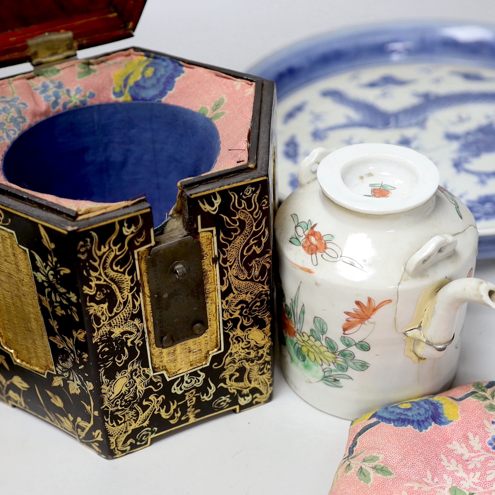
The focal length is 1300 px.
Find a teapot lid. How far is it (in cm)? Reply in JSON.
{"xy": [378, 177], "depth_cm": 65.6}
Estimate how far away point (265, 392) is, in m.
0.709
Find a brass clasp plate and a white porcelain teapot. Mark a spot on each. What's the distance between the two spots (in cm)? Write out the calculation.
Brass clasp plate: pixel (177, 291), depth ≈ 64.0 cm
White porcelain teapot: pixel (374, 279), depth ≈ 63.2 cm
Offset across the image ≈ 9.6 cm
Depth offset = 64.0 − 63.2 = 0.8 cm
Distance = √(offset across the image² + depth offset²) = √(9.6² + 0.8²) = 9.6 cm
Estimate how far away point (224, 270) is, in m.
0.647
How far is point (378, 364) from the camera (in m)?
0.667
